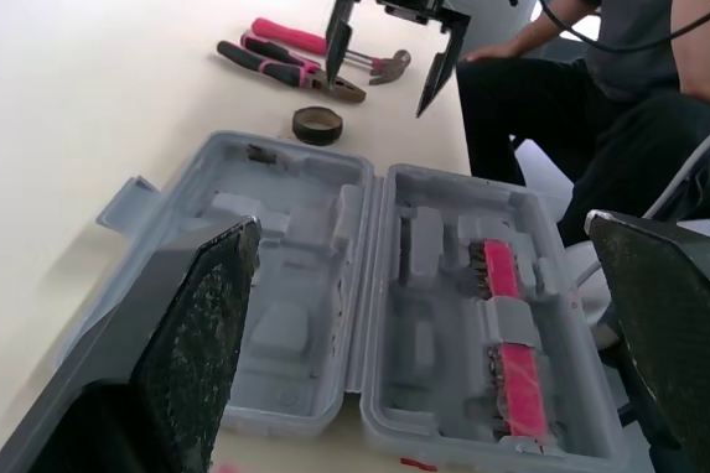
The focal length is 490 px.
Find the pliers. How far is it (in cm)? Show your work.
Pixel: (264, 57)
Edges: (223, 41), (364, 97)
Apparent span = √((364 − 223)² + (97 − 41)²) = 152 px
Real span ≈ 14.3 cm
Depth = focal length × real span ÷ apparent span = 490 × 14.3 ÷ 152 = 46.1 cm
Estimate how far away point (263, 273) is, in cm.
25.8
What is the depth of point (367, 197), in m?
0.301
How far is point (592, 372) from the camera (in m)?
0.240
